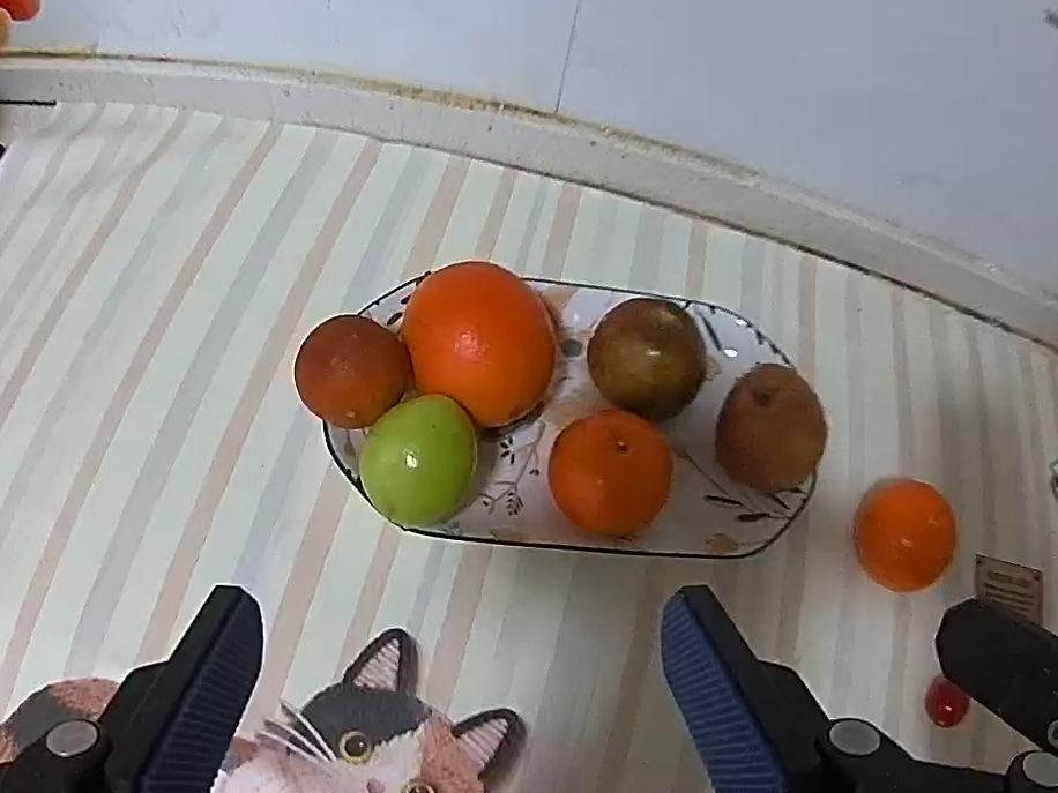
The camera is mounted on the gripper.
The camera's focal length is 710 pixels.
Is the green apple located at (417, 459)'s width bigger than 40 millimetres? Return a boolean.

True

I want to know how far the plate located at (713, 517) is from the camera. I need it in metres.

It's about 0.374 metres away.

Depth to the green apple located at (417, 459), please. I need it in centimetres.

The green apple located at (417, 459) sits about 32.0 centimetres away.

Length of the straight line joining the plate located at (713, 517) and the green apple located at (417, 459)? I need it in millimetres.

Around 173 millimetres.

